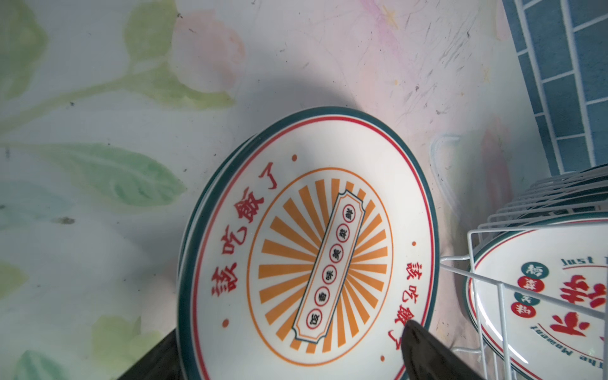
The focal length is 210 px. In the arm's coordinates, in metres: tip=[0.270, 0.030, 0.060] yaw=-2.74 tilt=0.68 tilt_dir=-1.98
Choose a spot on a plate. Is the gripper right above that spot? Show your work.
Plate: at (315, 220)
Where the gripper would land: (279, 316)
Offset right in the picture ≈ 0.027 m
Offset up in the picture ≈ 0.042 m
Picture right, in the arm's axes = (cos(yaw), sin(yaw)) = (cos(-2.74), sin(-2.74)) = (-0.920, -0.391)
Picture up, in the arm's axes = (-sin(yaw), cos(yaw)) = (0.391, -0.920)
Move = offset right * picture right + offset up * picture up = 0.027 * (-0.920, -0.391) + 0.042 * (0.391, -0.920) = (-0.008, -0.049) m
New position = tip + move = (0.270, 0.030) + (-0.008, -0.049) = (0.262, -0.019) m
Length of the move = sqrt((-0.008)^2 + (-0.049)^2) = 0.050 m
Lined up (within 0.02 m)? 0.050 >= 0.02, so no
